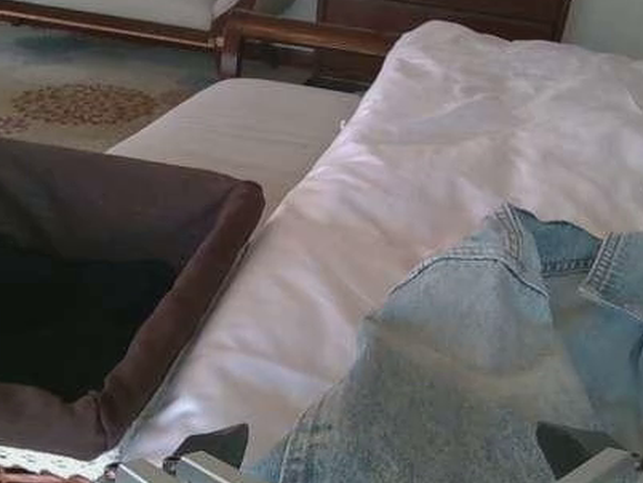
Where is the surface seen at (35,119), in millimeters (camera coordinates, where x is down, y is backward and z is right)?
(-468, -2542, -1100)

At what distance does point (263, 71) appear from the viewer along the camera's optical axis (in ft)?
11.191

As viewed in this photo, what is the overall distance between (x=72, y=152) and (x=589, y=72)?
1054 millimetres

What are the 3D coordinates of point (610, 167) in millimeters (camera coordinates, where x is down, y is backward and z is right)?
(-96, -798, 372)

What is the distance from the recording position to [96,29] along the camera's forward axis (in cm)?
311.6

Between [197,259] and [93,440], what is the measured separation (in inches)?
6.45

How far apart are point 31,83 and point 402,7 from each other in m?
1.698

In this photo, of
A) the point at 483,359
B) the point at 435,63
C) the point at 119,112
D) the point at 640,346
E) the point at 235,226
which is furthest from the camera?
the point at 119,112

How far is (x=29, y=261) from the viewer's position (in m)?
0.626

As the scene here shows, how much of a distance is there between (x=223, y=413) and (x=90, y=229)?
0.336 m

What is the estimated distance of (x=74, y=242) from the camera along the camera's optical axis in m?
0.621

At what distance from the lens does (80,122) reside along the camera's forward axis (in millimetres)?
2555

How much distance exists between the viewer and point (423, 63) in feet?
3.927

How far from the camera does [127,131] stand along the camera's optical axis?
8.245 feet

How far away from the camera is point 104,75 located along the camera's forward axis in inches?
123.13

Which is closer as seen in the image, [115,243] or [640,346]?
[640,346]

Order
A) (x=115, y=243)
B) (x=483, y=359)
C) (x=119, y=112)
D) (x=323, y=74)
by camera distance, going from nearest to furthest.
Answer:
(x=483, y=359), (x=115, y=243), (x=119, y=112), (x=323, y=74)

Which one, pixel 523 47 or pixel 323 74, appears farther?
pixel 323 74

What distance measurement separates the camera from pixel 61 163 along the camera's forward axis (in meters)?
0.597

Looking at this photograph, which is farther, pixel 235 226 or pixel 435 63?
pixel 435 63

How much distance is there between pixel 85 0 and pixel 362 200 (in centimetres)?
285.1

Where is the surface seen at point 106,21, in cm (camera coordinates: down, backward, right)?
(-101.1, -305.5, -99.0)

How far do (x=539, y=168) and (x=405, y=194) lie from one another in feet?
0.717
